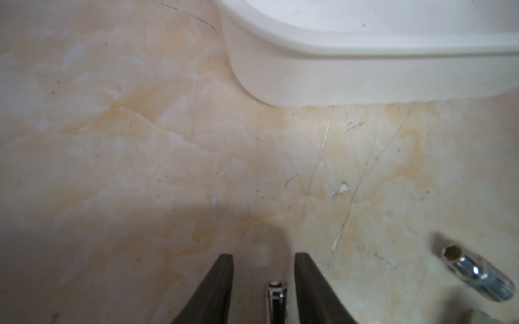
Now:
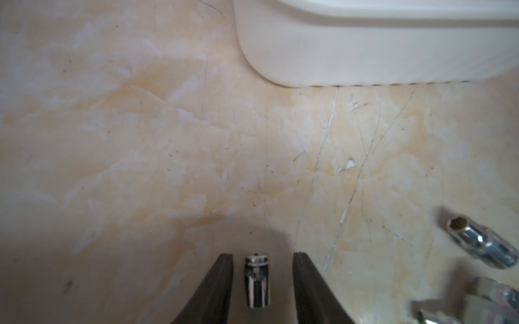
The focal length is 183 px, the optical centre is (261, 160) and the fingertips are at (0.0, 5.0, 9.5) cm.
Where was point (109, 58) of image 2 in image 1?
[98, 79]
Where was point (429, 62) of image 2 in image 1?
[425, 86]
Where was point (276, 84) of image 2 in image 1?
[268, 105]
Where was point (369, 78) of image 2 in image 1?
[363, 100]
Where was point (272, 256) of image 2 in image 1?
[261, 287]
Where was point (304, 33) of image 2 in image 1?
[293, 65]
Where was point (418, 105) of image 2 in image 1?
[415, 124]
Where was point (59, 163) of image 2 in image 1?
[46, 190]
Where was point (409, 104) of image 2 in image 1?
[406, 123]
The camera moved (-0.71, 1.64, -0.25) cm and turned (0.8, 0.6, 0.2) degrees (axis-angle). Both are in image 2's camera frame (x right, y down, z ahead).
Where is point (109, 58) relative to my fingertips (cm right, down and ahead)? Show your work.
Match in image 1: (98, 79)
Lens distortion: small
With the camera's turn undone = (98, 79) rotated by (-0.8, -0.6, -0.2) degrees = (95, 82)
Parallax in y = 82 − 58 = 24 px
Pixels from centre = 82 − 160 = -78 px
Depth = (focal length × move down − pixels from centre × move ahead) / parallax = (183 × 1.64 − (-78) × (-0.25)) / 24 = (300.12 − 19.5) / 24 = 280.62 / 24 = 11.7 cm
Right of the camera ≈ -9.8 cm
Down from the camera ≈ -6.1 cm
Offset = (right, down, depth) − fingertips = (-9.8, -6.1, 11.7) − (0.0, 5.0, 9.5) = (-9.8, -11.1, 2.2) cm
If I closed now, would that point be between the fingertips? no
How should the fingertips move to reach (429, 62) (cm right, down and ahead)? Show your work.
Match in image 1: (425, 86)
Lens distortion: small
With the camera's turn undone = (425, 86) rotated by (-0.8, -0.6, -0.2) degrees = (420, 89)
Parallax in y = 89 − 62 = 27 px
Pixels from centre = 89 − 160 = -71 px
Depth = (focal length × move down − pixels from centre × move ahead) / parallax = (183 × 1.64 − (-71) × (-0.25)) / 27 = (300.12 − 17.75) / 27 = 282.37 / 27 = 10.5 cm
Right of the camera ≈ 9.7 cm
Down from the camera ≈ -5.2 cm
Offset = (right, down, depth) − fingertips = (9.7, -5.2, 10.5) − (0.0, 5.0, 9.5) = (9.7, -10.2, 1.0) cm
If I closed now, would that point be between the fingertips? no
